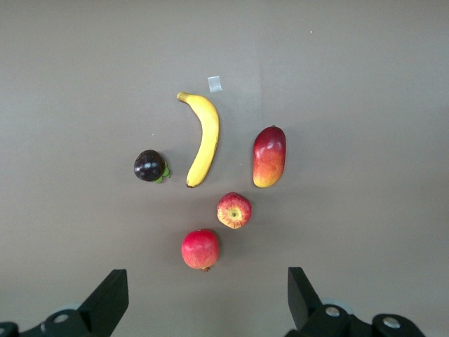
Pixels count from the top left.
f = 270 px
Input: Say whether the banana at column 205, row 110 is left of the gripper. Yes or no?
Output: Yes.
Input: Left or right: which way must the jaws travel to line up with the red fruit at column 200, row 249? Answer in a sentence.
Output: To grasp the red fruit at column 200, row 249, the jaws have to slide left.
Input: Quick one: depth of the banana at column 205, row 110? Answer in a sentence.
Output: The distance between the lens and the banana at column 205, row 110 is 52.5 centimetres.
Input: Please say if the apple at column 234, row 208 is on the left or right of the tool. Answer in a sentence.
Output: The apple at column 234, row 208 lies to the gripper's right.
Input: Work out whether, in its camera frame, the gripper shifts up or down to point straight at the banana at column 205, row 110. Answer in a sentence.
Output: From the wrist cam's viewpoint, getting the tool on the banana at column 205, row 110 means going up.
Input: How far is it, along the gripper's heading, from the fingertips to the red fruit at column 200, row 249? Answer in a sentence.
Output: Along the tool axis, the red fruit at column 200, row 249 sits beyond the tool tip by 36.2 centimetres.
